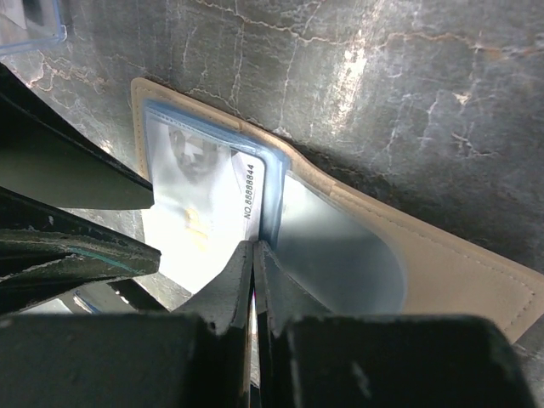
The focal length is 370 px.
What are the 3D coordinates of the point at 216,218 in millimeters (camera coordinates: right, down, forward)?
(-23, 6, 151)

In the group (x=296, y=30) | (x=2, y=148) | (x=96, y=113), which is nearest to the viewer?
(x=296, y=30)

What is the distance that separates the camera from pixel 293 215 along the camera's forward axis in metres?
0.13

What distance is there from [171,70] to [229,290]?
92 mm

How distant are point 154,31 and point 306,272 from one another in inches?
4.20

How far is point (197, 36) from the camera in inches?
4.91

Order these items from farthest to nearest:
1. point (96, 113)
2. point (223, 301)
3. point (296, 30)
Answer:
point (96, 113) → point (296, 30) → point (223, 301)

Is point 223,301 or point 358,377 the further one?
point 223,301

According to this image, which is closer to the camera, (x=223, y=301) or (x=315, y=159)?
(x=223, y=301)

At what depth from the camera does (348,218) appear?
11.8cm

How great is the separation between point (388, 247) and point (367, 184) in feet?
0.07

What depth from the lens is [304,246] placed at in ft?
0.44

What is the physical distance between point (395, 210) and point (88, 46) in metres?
0.15

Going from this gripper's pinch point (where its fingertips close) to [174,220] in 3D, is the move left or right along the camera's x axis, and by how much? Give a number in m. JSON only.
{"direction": "left", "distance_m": 0.038}

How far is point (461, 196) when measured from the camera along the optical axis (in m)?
0.10

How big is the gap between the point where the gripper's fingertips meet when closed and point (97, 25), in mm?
115

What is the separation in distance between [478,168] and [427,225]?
21mm

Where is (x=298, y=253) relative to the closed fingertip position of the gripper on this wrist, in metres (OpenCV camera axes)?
(0.017, 0.001, -0.013)

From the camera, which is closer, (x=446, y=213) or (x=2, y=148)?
(x=446, y=213)

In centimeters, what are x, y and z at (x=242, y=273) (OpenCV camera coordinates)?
(-0.8, 2.0, 10.4)

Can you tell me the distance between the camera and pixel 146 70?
0.15 meters

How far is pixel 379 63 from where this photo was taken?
9.5cm

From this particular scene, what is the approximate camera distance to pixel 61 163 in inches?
5.35

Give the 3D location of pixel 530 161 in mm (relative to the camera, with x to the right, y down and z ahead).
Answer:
(59, -10, 86)

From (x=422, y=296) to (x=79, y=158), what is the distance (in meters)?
0.13

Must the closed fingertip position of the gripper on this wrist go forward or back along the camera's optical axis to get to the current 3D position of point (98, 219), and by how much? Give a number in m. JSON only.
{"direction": "forward", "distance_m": 0.093}

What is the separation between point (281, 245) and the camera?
139 mm
